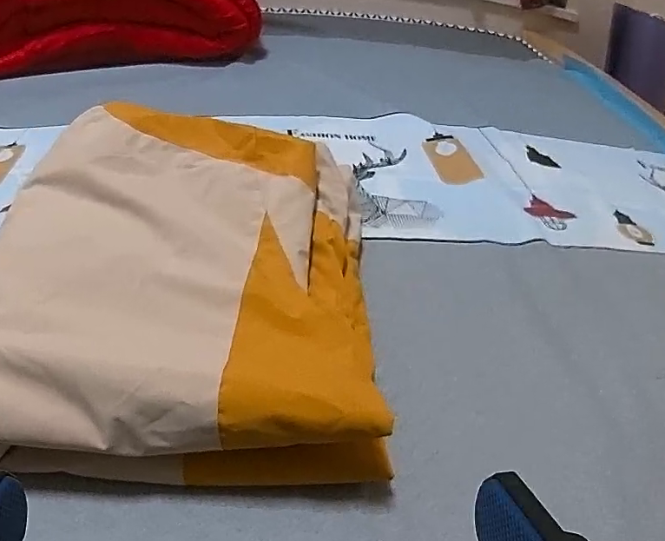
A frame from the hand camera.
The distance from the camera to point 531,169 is 0.718 m.
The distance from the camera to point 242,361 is 0.292 m.
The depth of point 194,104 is 0.788 m.
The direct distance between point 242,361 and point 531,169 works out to 0.576 m.
